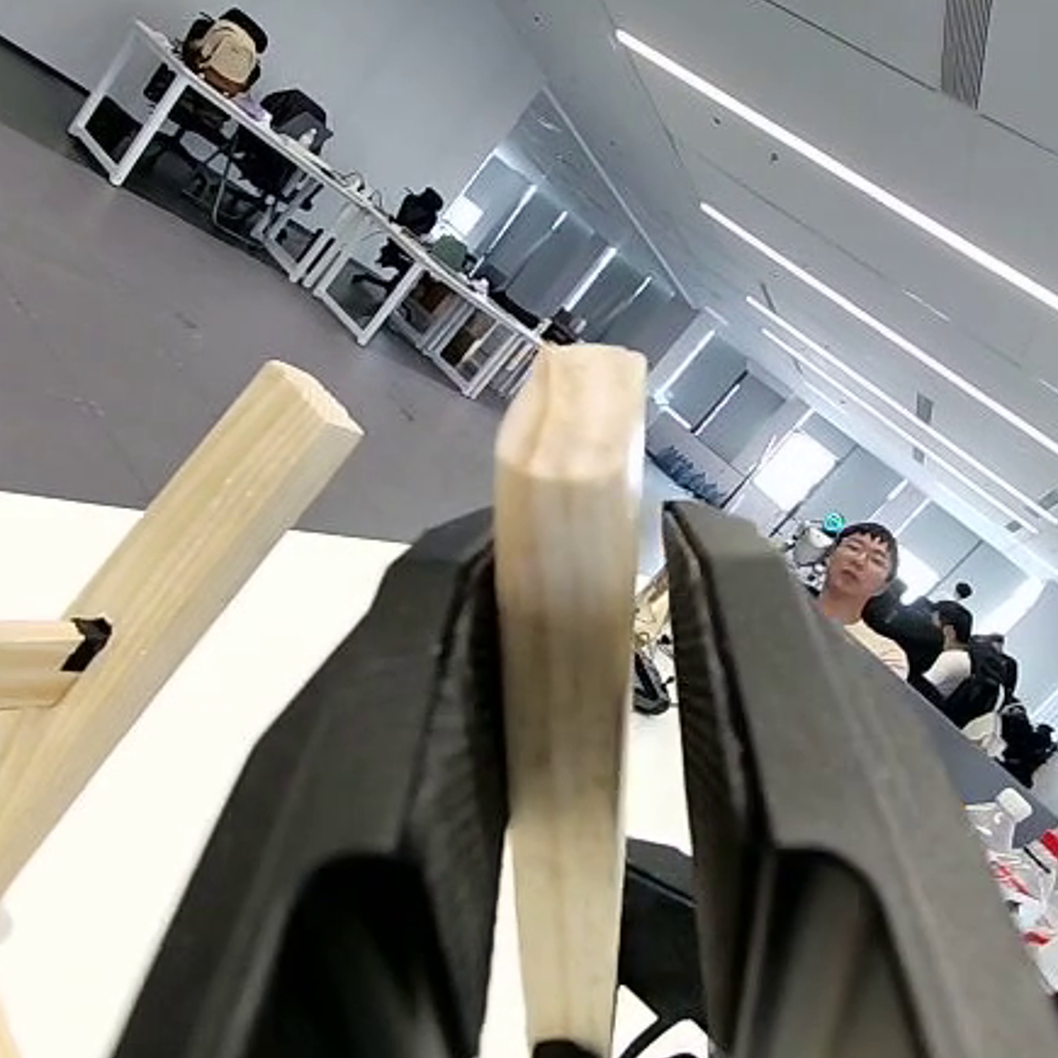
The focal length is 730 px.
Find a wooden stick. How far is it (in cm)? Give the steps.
Location: (570, 436)
Endpoints: (506, 698), (627, 702)
Span in the image = sqrt((627 - 506)^2 + (702 - 698)^2) = 121 px
Real span: about 1.3 cm
Depth = focal length * real span / span in the image = 730 * 1.3 / 121 = 7.8 cm
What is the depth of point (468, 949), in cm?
6.5
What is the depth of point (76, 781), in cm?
22.8
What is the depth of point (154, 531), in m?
0.23
